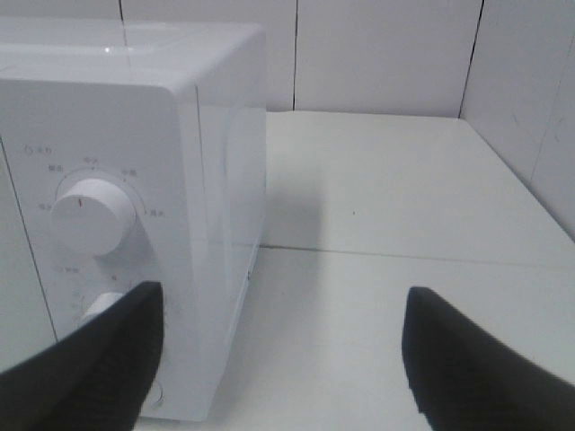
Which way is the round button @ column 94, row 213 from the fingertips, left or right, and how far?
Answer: 92mm left.
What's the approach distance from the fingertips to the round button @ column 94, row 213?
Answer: Around 104mm.
